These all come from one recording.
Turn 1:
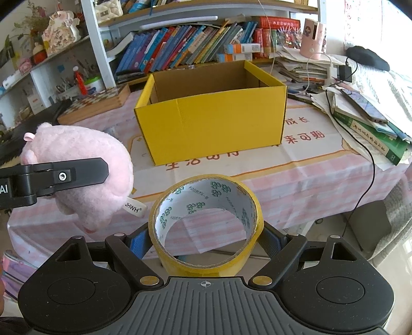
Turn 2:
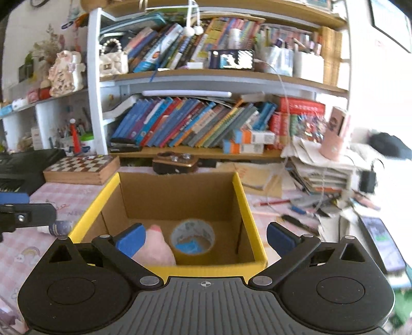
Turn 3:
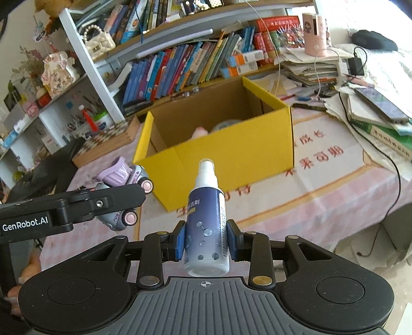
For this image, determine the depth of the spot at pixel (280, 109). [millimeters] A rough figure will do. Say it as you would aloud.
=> Two hundred sixty-two millimetres
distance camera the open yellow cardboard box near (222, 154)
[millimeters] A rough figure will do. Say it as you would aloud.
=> Two hundred seventy-five millimetres
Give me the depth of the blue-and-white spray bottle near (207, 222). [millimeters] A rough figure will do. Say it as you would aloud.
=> One hundred twenty-one millimetres
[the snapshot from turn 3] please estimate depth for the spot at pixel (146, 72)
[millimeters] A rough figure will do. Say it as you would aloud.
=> Six hundred eighty-three millimetres
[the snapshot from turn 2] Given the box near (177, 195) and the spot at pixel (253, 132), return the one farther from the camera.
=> The spot at pixel (253, 132)
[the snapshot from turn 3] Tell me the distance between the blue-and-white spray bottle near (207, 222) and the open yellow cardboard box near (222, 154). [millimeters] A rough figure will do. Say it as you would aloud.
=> One hundred sixty-seven millimetres
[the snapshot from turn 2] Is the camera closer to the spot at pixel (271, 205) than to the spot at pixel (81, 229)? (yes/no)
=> No
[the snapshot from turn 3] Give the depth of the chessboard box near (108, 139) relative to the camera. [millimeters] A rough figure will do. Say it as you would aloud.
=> Six hundred eleven millimetres
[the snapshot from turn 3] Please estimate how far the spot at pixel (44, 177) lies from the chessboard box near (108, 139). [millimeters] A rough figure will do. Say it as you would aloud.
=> Four hundred fifty millimetres
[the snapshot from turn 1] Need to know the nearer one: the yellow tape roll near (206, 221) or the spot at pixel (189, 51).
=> The yellow tape roll near (206, 221)
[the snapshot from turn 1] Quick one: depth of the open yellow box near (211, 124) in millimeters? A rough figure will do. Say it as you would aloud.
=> Three hundred two millimetres
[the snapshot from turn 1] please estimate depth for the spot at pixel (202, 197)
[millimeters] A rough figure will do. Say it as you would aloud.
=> One hundred fifty-two millimetres
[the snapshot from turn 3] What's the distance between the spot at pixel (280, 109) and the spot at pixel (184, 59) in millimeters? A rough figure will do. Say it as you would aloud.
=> Five hundred ninety-one millimetres
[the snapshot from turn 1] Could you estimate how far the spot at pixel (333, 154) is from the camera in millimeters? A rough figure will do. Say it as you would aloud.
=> Three hundred seventeen millimetres
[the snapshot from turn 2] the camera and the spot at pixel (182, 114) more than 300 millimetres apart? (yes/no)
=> Yes
